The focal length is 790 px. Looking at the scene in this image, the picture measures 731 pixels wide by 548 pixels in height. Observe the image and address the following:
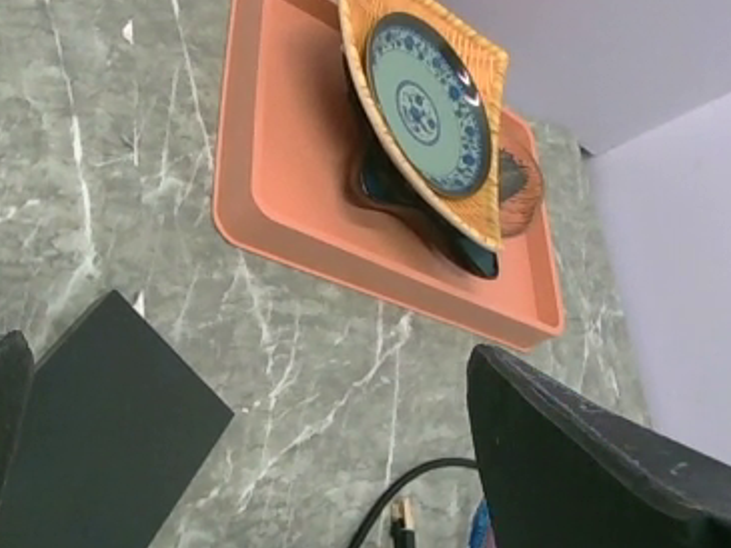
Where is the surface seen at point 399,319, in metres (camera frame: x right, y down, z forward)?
(0.025, 0.034, 0.610)

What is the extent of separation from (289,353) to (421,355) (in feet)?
0.443

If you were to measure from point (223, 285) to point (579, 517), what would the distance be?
416 mm

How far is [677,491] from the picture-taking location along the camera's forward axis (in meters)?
0.083

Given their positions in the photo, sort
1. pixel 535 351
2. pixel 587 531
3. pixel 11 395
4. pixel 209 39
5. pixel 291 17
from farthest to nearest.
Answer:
pixel 535 351 → pixel 291 17 → pixel 209 39 → pixel 11 395 → pixel 587 531

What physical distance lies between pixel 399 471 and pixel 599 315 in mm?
375

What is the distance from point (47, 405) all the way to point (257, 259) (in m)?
0.196

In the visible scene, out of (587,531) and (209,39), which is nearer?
(587,531)

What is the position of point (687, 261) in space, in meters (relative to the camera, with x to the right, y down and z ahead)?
(0.345, -0.014, 0.887)

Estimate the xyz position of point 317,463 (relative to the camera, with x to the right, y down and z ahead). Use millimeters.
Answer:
(-32, 121, 503)

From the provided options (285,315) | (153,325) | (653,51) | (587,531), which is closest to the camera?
(587,531)

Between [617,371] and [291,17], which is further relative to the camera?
[617,371]

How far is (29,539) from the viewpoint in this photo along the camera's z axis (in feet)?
1.100

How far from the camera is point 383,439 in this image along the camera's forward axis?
554 mm

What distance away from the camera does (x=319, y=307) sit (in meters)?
0.552

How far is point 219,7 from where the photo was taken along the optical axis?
0.581m

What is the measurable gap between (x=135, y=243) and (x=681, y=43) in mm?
585

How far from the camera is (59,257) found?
417 mm

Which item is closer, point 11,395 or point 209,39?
point 11,395

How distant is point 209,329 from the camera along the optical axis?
0.476 m

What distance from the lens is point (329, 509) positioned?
1.635 ft

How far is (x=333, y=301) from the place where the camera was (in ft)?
1.848

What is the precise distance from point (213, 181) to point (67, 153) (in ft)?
0.344
